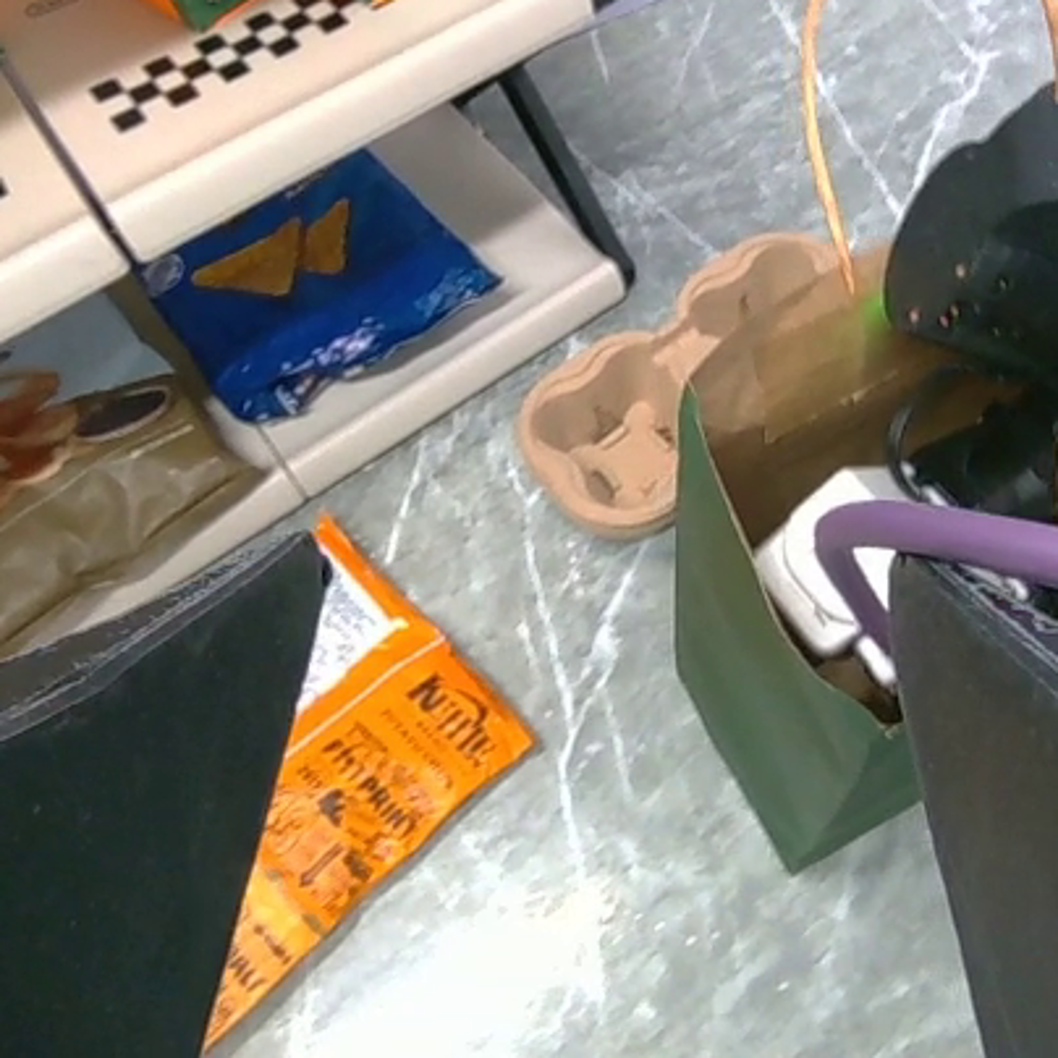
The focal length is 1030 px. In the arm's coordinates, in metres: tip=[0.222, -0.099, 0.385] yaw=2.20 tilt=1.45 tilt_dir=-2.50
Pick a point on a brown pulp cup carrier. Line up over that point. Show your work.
Brown pulp cup carrier: pixel (595, 425)
Where the gripper would land: (676, 923)
Gap right in the picture ≈ -0.044 m
Gap up in the picture ≈ 0.251 m
Picture right, in the arm's axes = (cos(yaw), sin(yaw)) = (cos(2.20), sin(2.20)) = (-0.589, 0.808)
Picture up, in the arm's axes = (-sin(yaw), cos(yaw)) = (-0.808, -0.589)
Move = gap right × picture right + gap up × picture up = -0.044 × (-0.589, 0.808) + 0.251 × (-0.808, -0.589) = (-0.177, -0.183) m
Goal = tip + move = (0.222, -0.099) + (-0.177, -0.183) = (0.045, -0.282) m
Length of the move = √((-0.177)² + (-0.183)²) = 0.255 m
Lined up before moving (within 0.02 m)? 0.255 ≥ 0.02, so no
